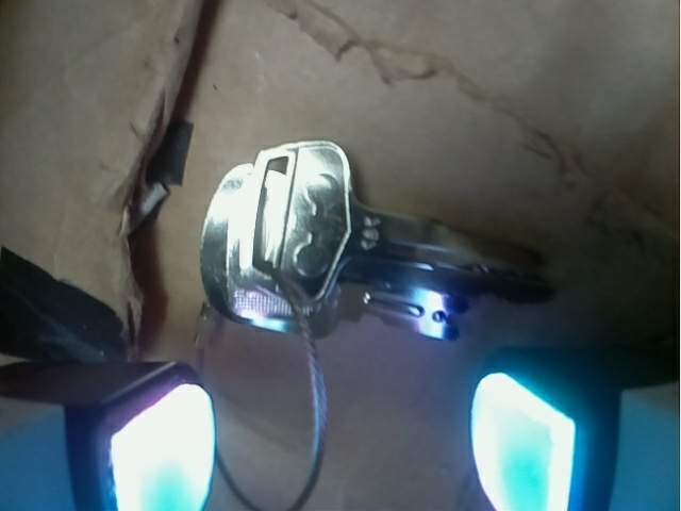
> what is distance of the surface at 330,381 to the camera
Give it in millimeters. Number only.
83
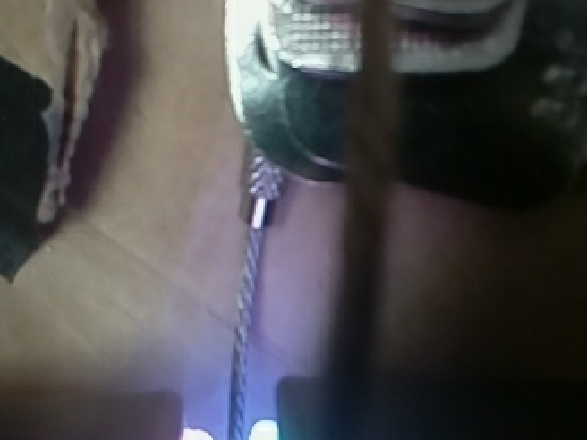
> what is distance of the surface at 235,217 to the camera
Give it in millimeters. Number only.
62
